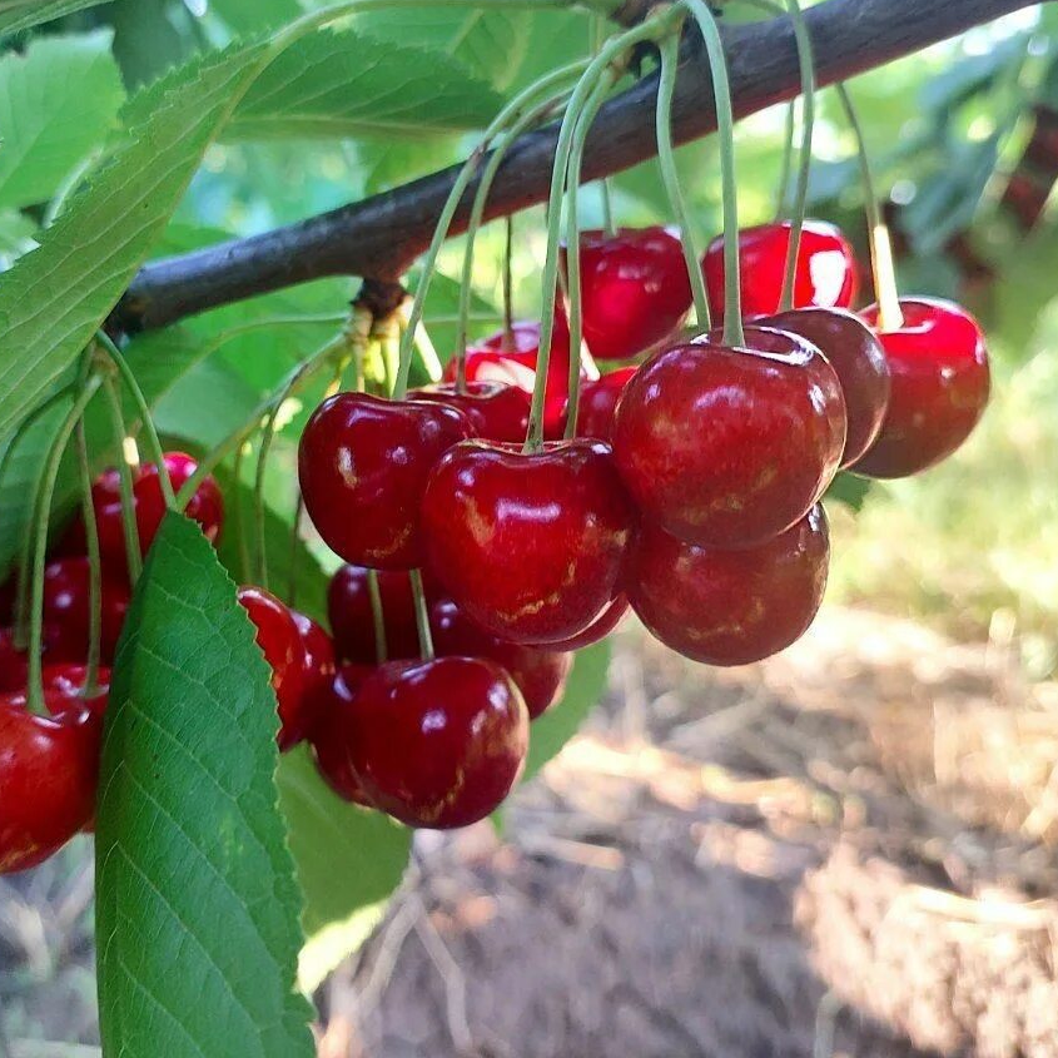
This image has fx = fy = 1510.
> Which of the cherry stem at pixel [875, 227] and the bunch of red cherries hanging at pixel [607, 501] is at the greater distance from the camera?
cherry stem
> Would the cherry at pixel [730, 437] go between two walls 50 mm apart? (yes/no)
Yes
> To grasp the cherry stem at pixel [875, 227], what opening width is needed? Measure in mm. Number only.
2
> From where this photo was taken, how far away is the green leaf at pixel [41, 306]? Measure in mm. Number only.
159
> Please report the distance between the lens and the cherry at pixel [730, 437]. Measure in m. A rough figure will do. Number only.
0.15
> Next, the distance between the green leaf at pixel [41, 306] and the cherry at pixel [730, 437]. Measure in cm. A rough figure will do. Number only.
7
